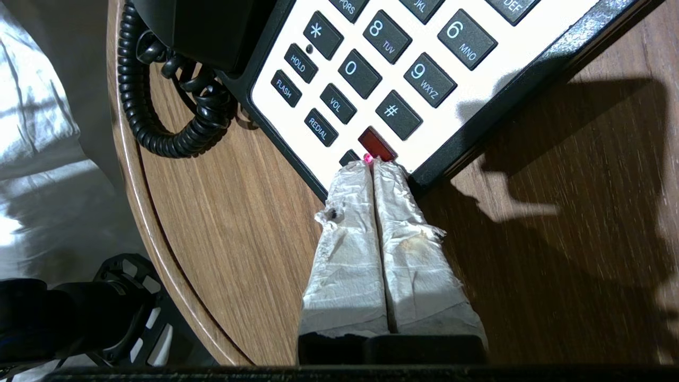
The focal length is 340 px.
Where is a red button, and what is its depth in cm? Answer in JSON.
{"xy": [371, 141], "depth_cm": 12.4}
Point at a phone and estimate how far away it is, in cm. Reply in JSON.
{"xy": [366, 78], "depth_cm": 11.8}
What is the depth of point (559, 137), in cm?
12.7
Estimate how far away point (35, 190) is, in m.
0.40
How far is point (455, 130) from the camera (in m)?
0.11
